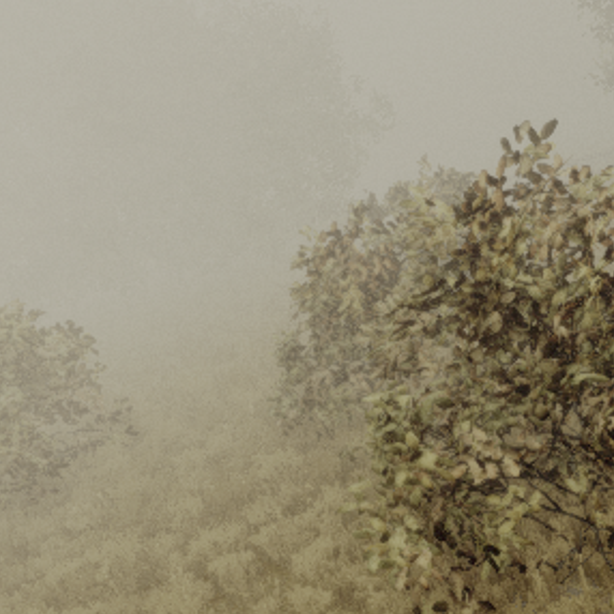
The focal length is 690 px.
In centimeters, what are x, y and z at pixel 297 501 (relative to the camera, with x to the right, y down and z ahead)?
(-7, 253, 902)

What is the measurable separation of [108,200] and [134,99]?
5.61m

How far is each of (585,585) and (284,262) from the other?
104 ft

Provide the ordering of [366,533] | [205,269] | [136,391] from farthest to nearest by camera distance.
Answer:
[205,269]
[136,391]
[366,533]

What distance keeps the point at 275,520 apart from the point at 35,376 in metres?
5.56

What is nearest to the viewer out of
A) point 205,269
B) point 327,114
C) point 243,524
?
point 243,524

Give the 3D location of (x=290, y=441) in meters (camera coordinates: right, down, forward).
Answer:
(-0.18, 2.04, 10.56)

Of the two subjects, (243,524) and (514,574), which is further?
(243,524)

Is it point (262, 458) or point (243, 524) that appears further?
point (262, 458)

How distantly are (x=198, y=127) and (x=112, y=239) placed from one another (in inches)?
281

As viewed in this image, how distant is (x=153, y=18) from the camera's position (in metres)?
34.1

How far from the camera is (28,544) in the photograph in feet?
33.4

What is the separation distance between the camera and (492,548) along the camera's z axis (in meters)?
4.80

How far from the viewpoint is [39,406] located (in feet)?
41.9

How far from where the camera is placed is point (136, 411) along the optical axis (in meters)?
13.8

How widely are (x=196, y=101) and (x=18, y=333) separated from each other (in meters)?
24.8

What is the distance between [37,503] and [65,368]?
7.26ft

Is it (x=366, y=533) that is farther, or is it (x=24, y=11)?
(x=24, y=11)

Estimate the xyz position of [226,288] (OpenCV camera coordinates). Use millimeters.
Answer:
(-3205, -764, 29717)

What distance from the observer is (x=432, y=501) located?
5238 millimetres

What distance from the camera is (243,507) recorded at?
29.0ft

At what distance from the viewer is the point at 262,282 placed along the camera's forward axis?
94.1 feet
